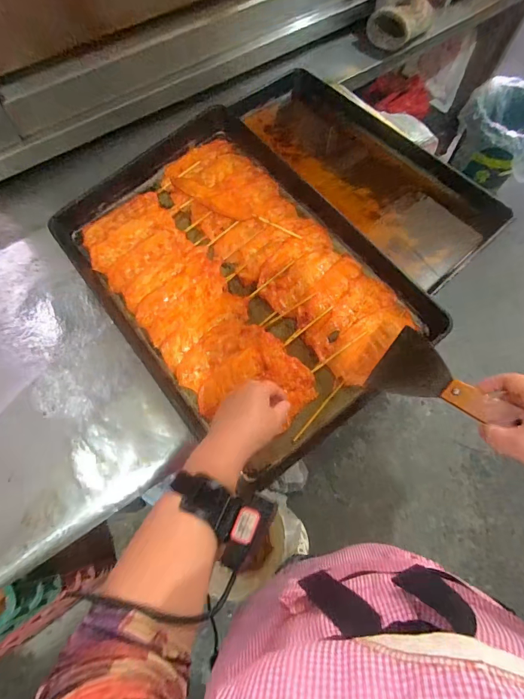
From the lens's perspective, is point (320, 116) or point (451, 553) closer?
point (320, 116)

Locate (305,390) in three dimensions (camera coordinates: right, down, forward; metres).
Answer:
(0.068, 0.064, 0.579)

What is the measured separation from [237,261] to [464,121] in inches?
55.81

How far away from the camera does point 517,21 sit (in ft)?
4.326

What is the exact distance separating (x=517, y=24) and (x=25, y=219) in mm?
1744

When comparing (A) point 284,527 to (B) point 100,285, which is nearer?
(B) point 100,285

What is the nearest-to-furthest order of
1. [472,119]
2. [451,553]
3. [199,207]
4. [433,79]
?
[199,207] → [451,553] → [472,119] → [433,79]

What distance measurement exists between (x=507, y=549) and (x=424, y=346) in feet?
3.693

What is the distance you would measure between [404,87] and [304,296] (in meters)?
1.384

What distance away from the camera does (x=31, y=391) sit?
24.08 inches

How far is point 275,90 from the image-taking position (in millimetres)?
860

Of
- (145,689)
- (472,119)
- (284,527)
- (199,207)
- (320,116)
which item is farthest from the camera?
(472,119)

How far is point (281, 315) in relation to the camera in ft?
2.026

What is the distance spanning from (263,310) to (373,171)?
433 millimetres

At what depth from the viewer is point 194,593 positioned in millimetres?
316

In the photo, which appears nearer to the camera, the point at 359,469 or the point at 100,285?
the point at 100,285

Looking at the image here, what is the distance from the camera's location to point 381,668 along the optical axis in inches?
8.51

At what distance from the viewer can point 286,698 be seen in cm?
21.0

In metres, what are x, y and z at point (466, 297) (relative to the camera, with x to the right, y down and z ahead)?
(0.836, -0.211, 1.520)

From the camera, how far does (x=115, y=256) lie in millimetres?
680

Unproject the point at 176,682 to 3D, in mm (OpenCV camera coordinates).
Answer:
(-64, 247, 276)

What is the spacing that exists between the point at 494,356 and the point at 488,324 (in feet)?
0.445

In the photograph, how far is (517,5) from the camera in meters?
1.282
